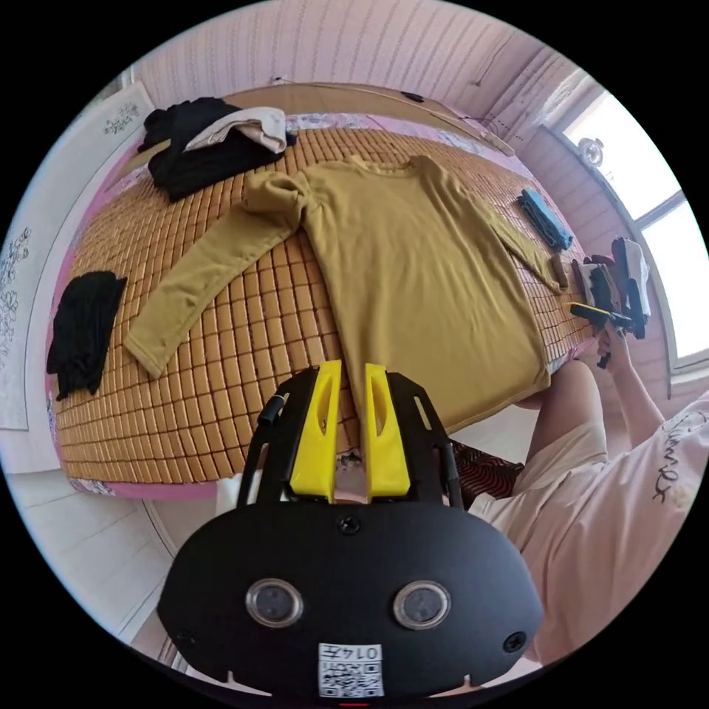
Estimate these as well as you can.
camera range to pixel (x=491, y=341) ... 34 cm
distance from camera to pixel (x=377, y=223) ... 33 cm
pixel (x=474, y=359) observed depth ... 33 cm
